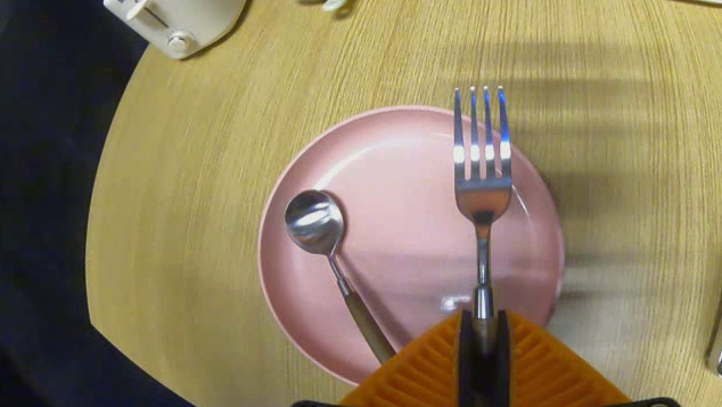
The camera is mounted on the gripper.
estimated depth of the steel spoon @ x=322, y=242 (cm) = 26
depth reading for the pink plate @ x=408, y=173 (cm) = 25
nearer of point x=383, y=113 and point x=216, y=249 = point x=383, y=113
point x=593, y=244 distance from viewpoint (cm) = 20
